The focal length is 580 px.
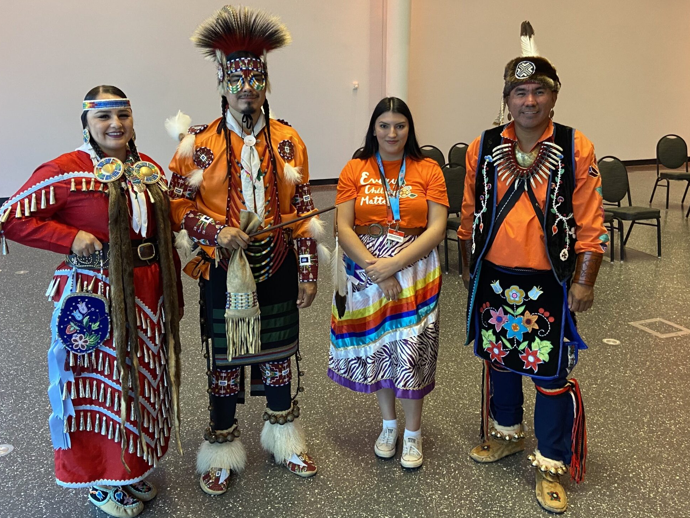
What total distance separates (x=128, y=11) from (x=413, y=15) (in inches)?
170

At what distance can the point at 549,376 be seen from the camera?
1936 mm

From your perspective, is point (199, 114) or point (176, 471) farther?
point (199, 114)

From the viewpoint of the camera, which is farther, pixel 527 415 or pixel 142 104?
pixel 142 104

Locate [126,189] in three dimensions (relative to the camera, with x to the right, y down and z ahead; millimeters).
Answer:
(-667, -212, 1745)

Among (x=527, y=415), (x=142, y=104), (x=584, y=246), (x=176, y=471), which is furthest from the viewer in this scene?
(x=142, y=104)

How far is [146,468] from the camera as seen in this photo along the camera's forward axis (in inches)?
75.0

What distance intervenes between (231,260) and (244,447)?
832 millimetres

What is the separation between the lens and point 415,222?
81.5 inches

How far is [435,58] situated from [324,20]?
1977 millimetres

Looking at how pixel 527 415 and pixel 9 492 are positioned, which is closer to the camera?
pixel 9 492

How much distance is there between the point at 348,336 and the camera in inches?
86.2

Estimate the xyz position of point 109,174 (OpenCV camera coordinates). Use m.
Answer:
(-0.70, -0.25, 1.71)

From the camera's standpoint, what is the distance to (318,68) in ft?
29.0

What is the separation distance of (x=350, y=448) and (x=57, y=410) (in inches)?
44.2

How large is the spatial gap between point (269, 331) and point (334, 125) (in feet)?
24.7

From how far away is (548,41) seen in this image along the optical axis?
1036 cm

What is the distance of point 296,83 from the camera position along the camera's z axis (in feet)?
28.7

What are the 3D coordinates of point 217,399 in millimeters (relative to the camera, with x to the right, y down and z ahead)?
(-461, 505, 2077)

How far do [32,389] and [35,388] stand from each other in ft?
0.06

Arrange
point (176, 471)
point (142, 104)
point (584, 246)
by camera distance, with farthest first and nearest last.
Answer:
point (142, 104)
point (176, 471)
point (584, 246)

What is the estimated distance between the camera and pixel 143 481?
2045 mm

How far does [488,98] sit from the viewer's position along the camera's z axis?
10155 mm
